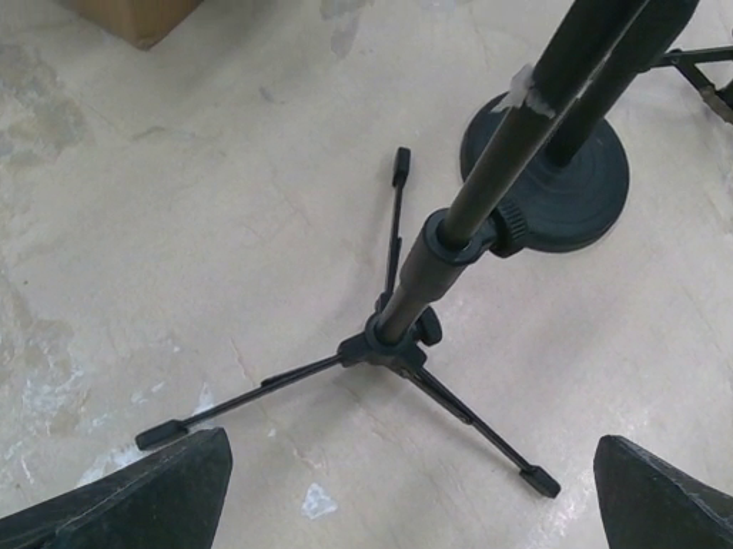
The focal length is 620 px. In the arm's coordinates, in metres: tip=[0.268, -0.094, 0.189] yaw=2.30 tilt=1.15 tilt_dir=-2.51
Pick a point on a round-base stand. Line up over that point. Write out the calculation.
Round-base stand: pixel (569, 198)
Going straight down, the gripper lands at: (351, 494)
Error right in the image ~ 0.123 m
Error up in the image ~ 0.177 m
Image right, in the arm's axes = (cos(yaw), sin(yaw)) = (cos(2.30), sin(2.30)) = (-0.666, 0.746)
Image up, in the arm's axes = (-sin(yaw), cos(yaw)) = (-0.746, -0.666)
Move = error right * image right + error up * image up = 0.123 * (-0.666, 0.746) + 0.177 * (-0.746, -0.666) = (-0.214, -0.026) m
New position = tip + move = (0.268, -0.094) + (-0.214, -0.026) = (0.054, -0.120) m
Length of the move = sqrt((-0.214)**2 + (-0.026)**2) = 0.216 m
Already lined up (within 0.02 m)? 0.216 >= 0.02, so no
